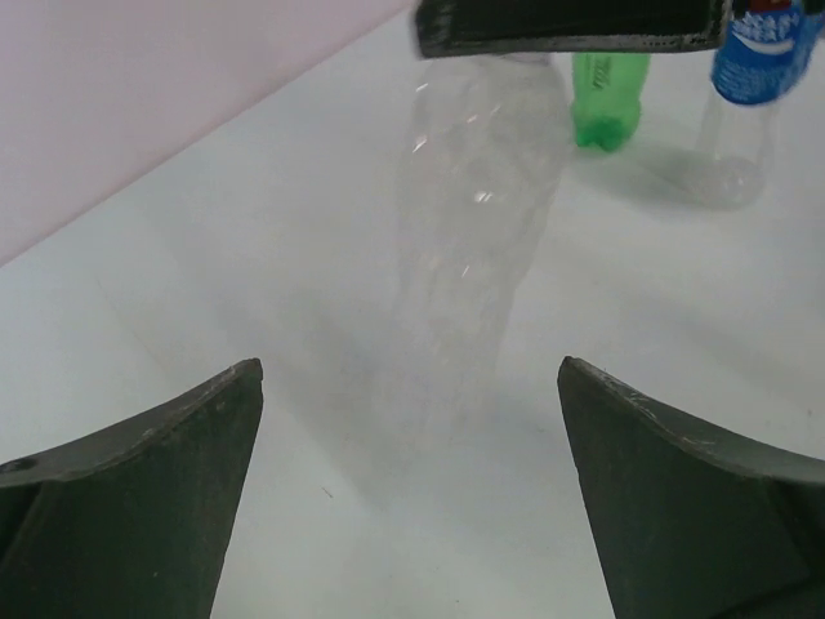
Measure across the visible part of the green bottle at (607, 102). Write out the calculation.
Actual span ~ 5.5 cm
Edge pixels: (574, 102), (640, 102)
Span in pixels = 640 - 574 = 66 px
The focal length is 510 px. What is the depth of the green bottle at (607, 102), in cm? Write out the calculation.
Depth = focal length * actual span / span in pixels = 510 * 5.5 / 66 = 42.5 cm
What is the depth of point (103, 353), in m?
0.43
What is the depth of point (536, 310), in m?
0.38
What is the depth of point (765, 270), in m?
0.36
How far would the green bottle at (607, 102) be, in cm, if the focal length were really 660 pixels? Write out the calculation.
Depth = focal length * actual span / span in pixels = 660 * 5.5 / 66 = 55.0 cm
